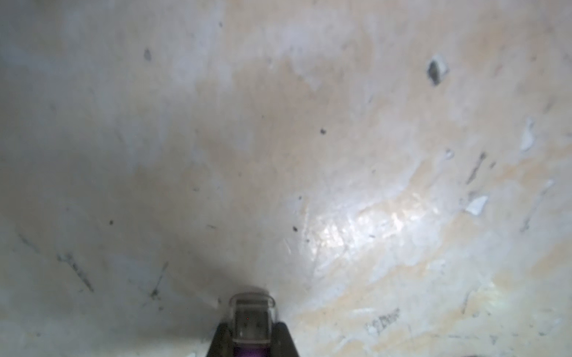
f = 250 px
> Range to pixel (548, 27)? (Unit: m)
0.080 m
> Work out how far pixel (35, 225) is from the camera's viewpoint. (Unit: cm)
7.1 cm
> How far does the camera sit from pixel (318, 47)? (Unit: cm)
7.2 cm
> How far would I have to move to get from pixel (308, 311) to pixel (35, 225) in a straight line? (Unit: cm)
9.9 cm
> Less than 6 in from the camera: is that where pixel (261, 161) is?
yes
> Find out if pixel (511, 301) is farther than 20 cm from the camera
no
